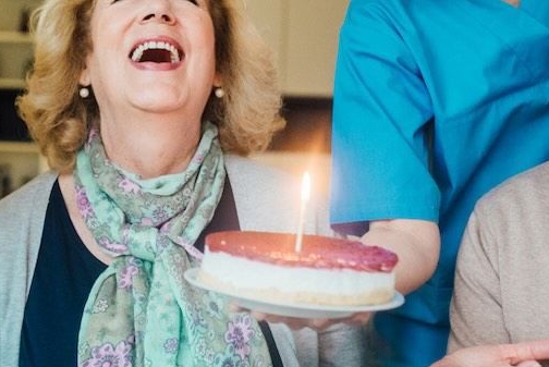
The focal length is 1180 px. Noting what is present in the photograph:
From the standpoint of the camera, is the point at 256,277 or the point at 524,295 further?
the point at 524,295

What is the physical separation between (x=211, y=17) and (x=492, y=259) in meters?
0.67

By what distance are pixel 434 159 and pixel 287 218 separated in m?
0.29

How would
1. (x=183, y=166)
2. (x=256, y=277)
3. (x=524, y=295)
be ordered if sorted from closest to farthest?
(x=256, y=277) < (x=524, y=295) < (x=183, y=166)

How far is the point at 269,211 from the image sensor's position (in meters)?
1.95

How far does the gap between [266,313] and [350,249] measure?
14 centimetres

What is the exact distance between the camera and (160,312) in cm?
181

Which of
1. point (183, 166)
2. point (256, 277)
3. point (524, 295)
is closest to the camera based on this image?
point (256, 277)

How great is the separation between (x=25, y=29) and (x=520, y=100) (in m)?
5.93

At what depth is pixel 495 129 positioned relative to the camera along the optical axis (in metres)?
2.02

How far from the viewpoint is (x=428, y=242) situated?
1884 mm

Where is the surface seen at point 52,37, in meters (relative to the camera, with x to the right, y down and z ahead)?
(-0.38, -0.25, 2.02)

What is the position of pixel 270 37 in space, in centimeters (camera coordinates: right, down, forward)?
(-3, -89, 721)

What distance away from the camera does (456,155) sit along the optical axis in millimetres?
1998

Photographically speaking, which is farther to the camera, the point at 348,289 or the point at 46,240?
the point at 46,240

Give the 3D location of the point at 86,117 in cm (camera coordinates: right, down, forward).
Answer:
(-33, -12, 204)

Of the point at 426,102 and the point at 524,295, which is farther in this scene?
the point at 426,102

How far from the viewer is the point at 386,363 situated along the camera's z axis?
206 centimetres

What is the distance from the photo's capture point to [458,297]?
174 centimetres

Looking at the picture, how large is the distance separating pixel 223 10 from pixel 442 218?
527mm

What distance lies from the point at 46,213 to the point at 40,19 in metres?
0.37

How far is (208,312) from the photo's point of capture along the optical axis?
6.05ft

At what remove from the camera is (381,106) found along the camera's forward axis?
6.46ft
